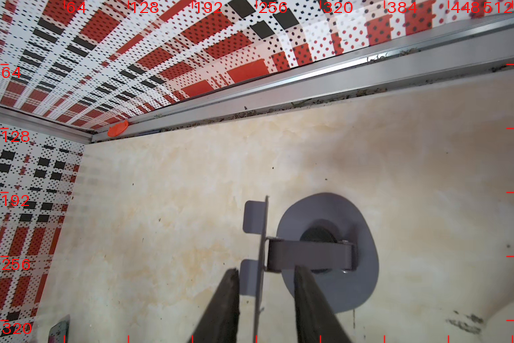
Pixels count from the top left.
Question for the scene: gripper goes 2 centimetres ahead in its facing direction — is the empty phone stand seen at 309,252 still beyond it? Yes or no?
yes
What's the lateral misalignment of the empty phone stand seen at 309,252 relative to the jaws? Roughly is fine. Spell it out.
right by three centimetres
